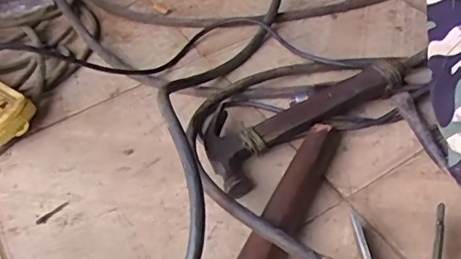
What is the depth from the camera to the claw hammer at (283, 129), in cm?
57.7
